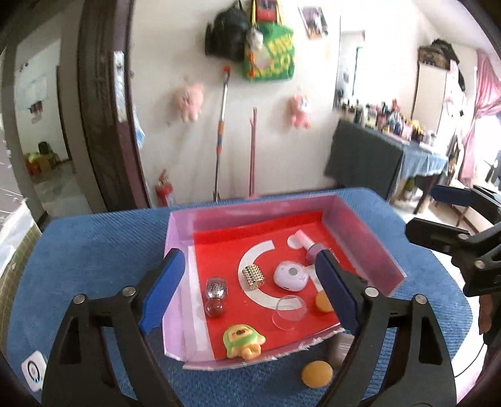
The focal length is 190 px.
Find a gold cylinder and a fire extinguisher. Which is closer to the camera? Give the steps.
Gold cylinder: pixel (254, 275), depth ≈ 26.2 cm
Fire extinguisher: pixel (163, 187), depth ≈ 122.1 cm
Depths: 26.2 < 122.1
Closer to the camera: gold cylinder
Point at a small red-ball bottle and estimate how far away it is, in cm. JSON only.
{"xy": [214, 307], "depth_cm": 21.7}
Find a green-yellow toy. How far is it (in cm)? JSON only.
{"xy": [242, 339], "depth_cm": 16.8}
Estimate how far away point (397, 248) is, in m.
0.322
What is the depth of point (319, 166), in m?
1.607
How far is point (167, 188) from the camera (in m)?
1.241
